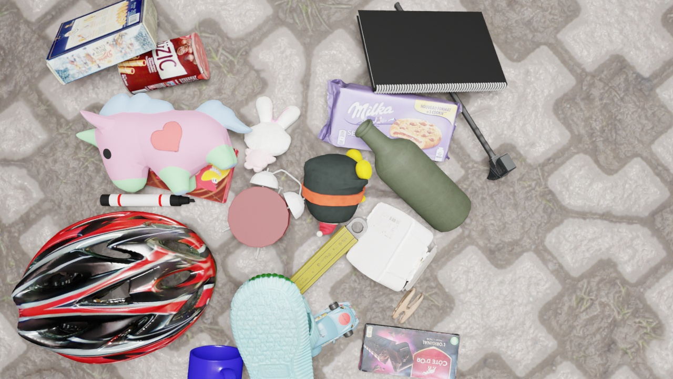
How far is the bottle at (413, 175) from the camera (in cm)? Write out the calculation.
Edge pixels: (360, 124), (462, 223)
Real size ~ 20.8 cm
Size in pixels = sqrt((462 - 360)**2 + (223 - 124)**2) = 142 px
Focal length ~ 480 px
Distance from the camera = focal length * real size / size in pixels = 480 * 20.8 / 142 = 70.3 cm
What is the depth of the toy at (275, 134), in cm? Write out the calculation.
Edge pixels: (270, 98), (246, 168)
Real size ~ 11.6 cm
Size in pixels = sqrt((270 - 246)**2 + (168 - 98)**2) = 74 px
Distance from the camera = focal length * real size / size in pixels = 480 * 11.6 / 74 = 75.2 cm
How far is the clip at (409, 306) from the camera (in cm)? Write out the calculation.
Edge pixels: (422, 292), (399, 323)
Real size ~ 6.0 cm
Size in pixels = sqrt((422 - 399)**2 + (323 - 292)**2) = 39 px
Distance from the camera = focal length * real size / size in pixels = 480 * 6.0 / 39 = 73.8 cm
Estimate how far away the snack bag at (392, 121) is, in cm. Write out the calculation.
Edge pixels: (328, 110), (452, 135)
Real size ~ 19.4 cm
Size in pixels = sqrt((452 - 328)**2 + (135 - 110)**2) = 126 px
Distance from the camera = focal length * real size / size in pixels = 480 * 19.4 / 126 = 73.9 cm
